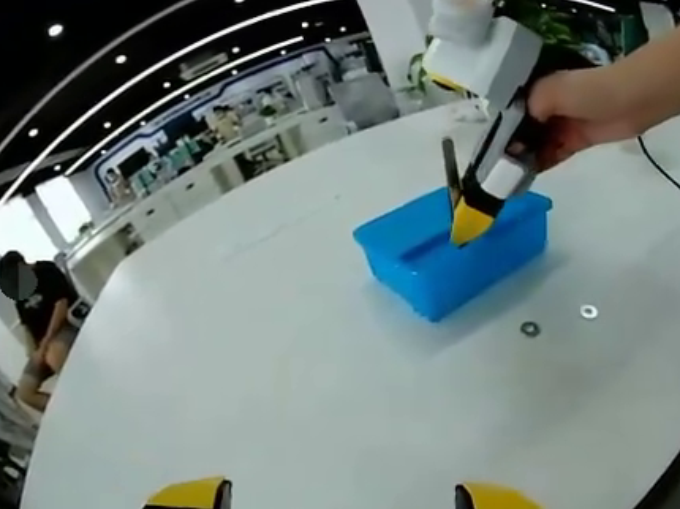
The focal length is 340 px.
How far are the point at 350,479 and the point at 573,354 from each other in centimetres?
18.1

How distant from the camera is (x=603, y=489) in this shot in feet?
0.350

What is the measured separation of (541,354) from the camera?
7.98 inches

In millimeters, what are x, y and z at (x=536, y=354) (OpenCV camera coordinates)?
(144, 67, 204)

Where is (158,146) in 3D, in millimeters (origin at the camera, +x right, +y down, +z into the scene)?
(-2786, -1831, 4513)

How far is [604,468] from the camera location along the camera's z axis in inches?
4.57

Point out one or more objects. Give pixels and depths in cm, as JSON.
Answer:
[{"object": "blue container", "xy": [454, 283], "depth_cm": 25.4}, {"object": "washer", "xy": [530, 331], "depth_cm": 22.4}, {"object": "table", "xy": [296, 370], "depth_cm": 27.8}]

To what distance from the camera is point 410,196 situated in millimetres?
503

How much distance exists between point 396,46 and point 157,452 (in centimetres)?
338.0

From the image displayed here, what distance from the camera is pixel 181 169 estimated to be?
440.5cm

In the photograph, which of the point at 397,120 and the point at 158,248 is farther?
the point at 397,120

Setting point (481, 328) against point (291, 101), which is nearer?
point (481, 328)

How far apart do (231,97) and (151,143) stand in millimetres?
1467

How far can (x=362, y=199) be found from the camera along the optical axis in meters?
0.555

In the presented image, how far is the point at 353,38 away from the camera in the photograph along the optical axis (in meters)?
5.018

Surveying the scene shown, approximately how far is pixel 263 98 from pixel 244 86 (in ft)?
1.337

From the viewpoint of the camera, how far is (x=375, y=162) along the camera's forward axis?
2.393ft

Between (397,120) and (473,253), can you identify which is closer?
(473,253)
